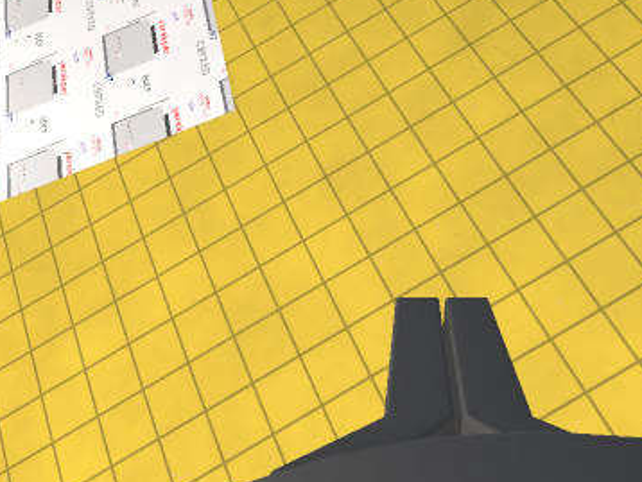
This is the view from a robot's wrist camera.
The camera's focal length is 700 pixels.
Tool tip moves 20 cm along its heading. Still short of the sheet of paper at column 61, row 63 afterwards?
yes
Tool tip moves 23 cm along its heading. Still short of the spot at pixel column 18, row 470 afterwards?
no
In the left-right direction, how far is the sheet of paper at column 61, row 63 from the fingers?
I'd say 22.1 cm to the left.
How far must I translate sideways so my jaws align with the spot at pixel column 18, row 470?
Just about 19.0 cm to the left.
